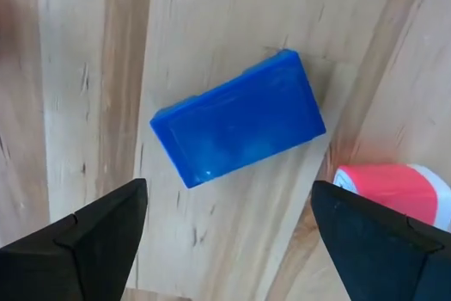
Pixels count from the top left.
- How long is the small blue block physically? Answer in a sentence.
- That's around 5.9 centimetres.
- Tell me the width of the small blue block in the real world. Tell me briefly.
- 3.3 centimetres wide.
- What's the camera depth reading for the small blue block? Tell me briefly.
- Around 10.6 centimetres.
